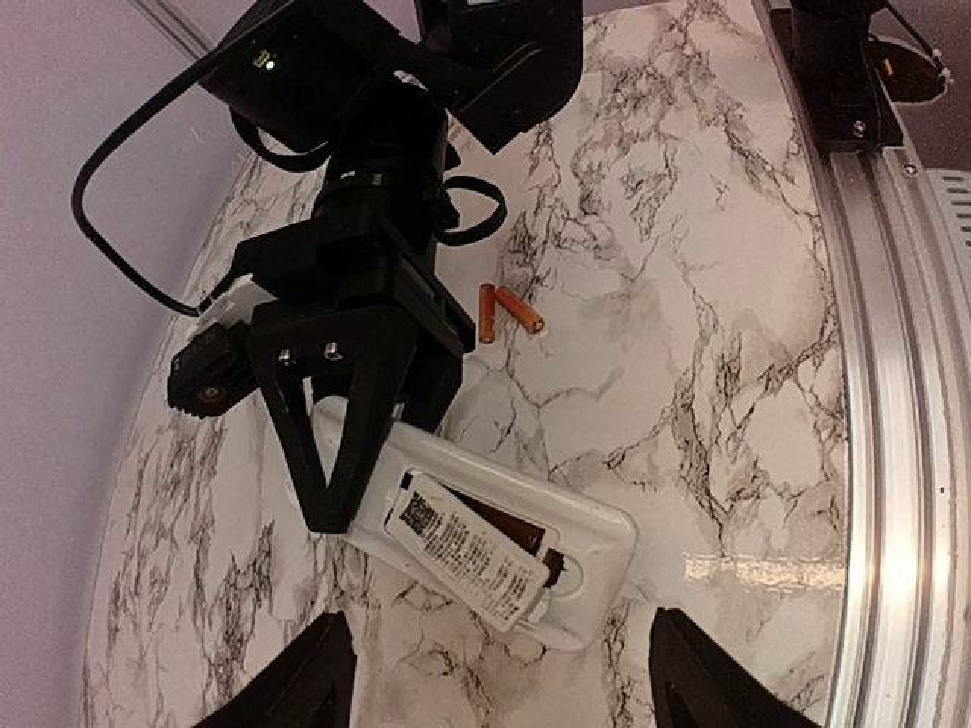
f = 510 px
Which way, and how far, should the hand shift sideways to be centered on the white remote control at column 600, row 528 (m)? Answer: Right: 0.030 metres
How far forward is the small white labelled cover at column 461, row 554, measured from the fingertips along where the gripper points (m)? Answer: Around 0.052 metres
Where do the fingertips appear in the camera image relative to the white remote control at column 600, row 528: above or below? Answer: Below
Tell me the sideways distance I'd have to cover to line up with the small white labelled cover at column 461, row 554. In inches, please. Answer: Left: 0.4 inches
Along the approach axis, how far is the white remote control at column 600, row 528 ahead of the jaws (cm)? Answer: Around 5.0 centimetres
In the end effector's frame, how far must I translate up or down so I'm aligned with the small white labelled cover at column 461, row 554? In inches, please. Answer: Down: 1.0 inches
